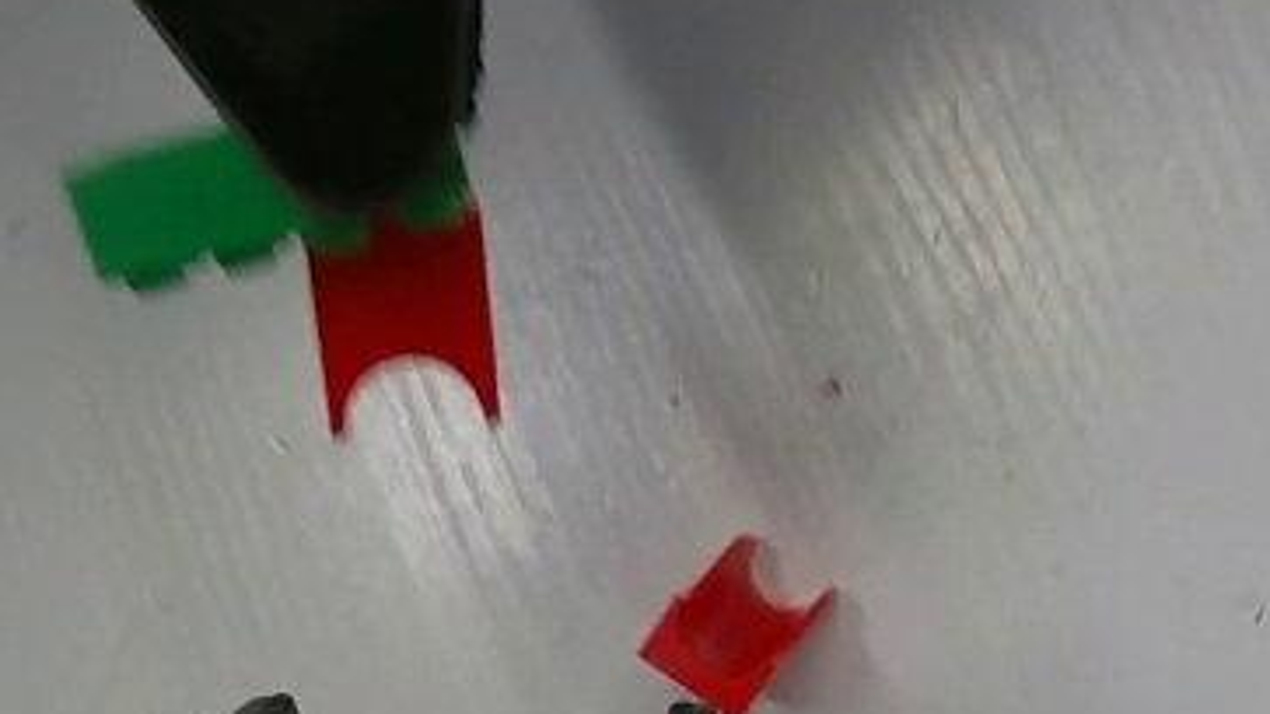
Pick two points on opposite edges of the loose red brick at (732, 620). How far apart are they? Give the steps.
Actual size ≈ 1.8 cm
Edges: (690, 587), (790, 664)
Apparent size = √((790 − 690)² + (664 − 587)²) = 126 px
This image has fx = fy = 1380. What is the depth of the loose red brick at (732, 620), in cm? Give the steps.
Distance from the camera = focal length × actual size / apparent size = 1380 × 1.8 / 126 = 19.7 cm
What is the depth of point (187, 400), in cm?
22.8
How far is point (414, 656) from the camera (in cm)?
21.7
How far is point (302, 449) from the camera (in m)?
0.22
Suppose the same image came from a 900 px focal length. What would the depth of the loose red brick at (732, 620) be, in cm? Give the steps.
Distance from the camera = focal length × actual size / apparent size = 900 × 1.8 / 126 = 12.9 cm
